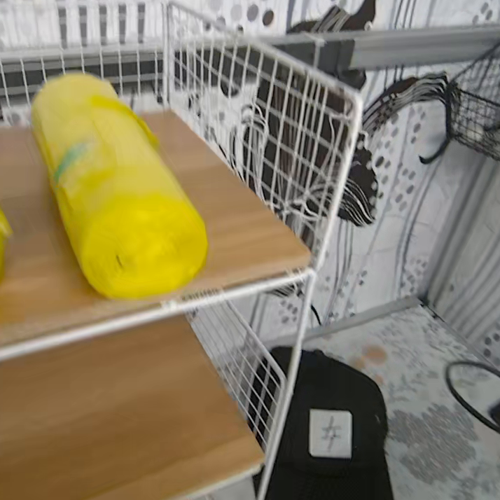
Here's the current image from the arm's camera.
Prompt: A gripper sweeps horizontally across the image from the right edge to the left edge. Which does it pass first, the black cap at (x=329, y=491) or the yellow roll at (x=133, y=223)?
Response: The black cap.

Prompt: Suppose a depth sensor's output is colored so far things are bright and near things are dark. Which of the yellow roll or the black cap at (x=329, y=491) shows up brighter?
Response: The black cap.

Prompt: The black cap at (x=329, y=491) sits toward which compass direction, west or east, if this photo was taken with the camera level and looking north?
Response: East.

